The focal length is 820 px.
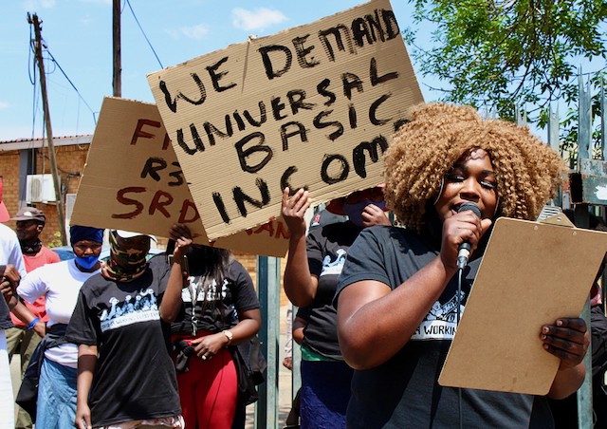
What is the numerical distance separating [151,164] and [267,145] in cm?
84

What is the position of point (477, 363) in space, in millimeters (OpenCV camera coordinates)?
(462, 396, 2166)

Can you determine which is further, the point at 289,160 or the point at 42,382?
the point at 42,382

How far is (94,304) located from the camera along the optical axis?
4801mm

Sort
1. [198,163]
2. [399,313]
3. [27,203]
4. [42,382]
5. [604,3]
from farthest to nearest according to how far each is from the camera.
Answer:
[27,203] > [604,3] > [42,382] > [198,163] > [399,313]

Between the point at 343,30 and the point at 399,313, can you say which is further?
the point at 343,30

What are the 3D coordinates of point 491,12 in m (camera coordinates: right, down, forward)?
(2.40, -2.57, 10.39)

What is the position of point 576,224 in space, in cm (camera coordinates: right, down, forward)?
(119, 4, 356)

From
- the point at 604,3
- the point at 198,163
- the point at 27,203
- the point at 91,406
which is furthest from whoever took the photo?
the point at 27,203

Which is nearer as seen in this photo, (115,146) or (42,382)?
(115,146)

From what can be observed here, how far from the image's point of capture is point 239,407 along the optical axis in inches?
204

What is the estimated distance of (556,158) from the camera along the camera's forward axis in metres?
2.72

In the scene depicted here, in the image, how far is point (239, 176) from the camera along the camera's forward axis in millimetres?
3627

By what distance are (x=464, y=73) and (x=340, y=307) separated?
8956mm

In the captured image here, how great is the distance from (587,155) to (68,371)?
370 cm

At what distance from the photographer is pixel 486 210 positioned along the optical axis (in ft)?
8.09

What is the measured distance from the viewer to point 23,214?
8.90 metres

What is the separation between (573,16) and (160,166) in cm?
679

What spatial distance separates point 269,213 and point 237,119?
1.48 feet

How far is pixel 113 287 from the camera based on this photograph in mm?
4859

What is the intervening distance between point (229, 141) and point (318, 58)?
554mm

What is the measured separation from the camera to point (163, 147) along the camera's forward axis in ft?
13.8

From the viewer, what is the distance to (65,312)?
5.71 m
